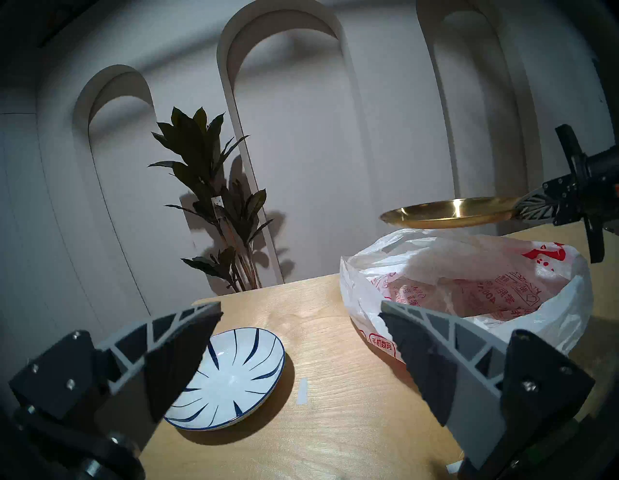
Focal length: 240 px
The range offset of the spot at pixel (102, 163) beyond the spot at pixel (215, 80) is 0.31 metres.
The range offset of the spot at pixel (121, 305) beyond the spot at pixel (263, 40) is 0.37 metres.
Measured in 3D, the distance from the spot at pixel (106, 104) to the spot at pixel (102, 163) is 0.47 metres.
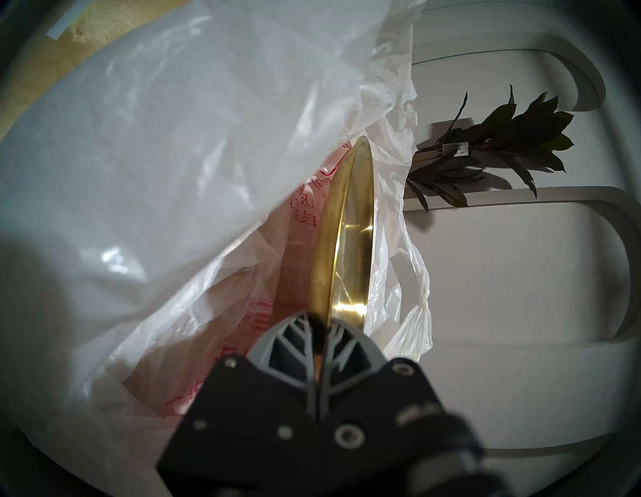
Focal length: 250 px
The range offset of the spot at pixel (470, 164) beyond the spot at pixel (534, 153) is 0.24 metres.
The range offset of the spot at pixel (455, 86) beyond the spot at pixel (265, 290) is 1.39 metres.
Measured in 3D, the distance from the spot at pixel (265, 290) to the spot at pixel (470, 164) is 1.38 metres.
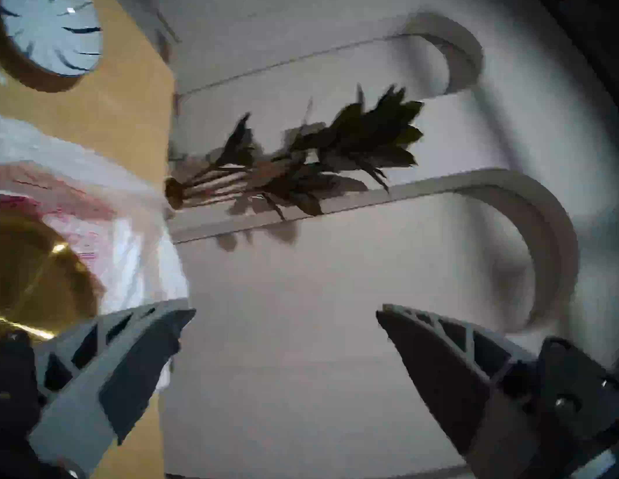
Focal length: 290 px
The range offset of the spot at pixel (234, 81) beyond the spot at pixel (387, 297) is 0.60 metres.
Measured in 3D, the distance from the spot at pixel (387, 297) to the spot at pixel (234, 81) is 1.93 metres.
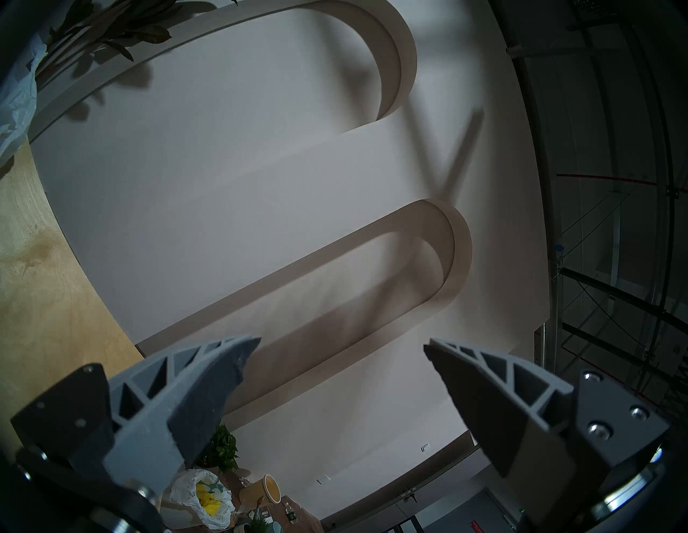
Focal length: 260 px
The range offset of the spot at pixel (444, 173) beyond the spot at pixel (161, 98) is 0.40 metres.
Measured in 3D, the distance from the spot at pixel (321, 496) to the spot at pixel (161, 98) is 3.41 metres.
